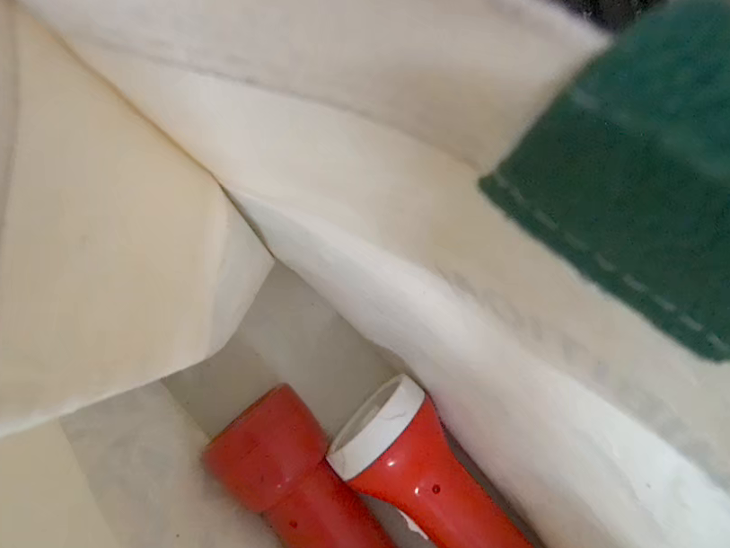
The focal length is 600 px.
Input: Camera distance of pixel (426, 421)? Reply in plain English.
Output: It's about 23.6 centimeters away.
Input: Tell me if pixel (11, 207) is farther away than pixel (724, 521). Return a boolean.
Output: false
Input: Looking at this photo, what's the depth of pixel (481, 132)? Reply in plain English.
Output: Around 7.1 centimeters.
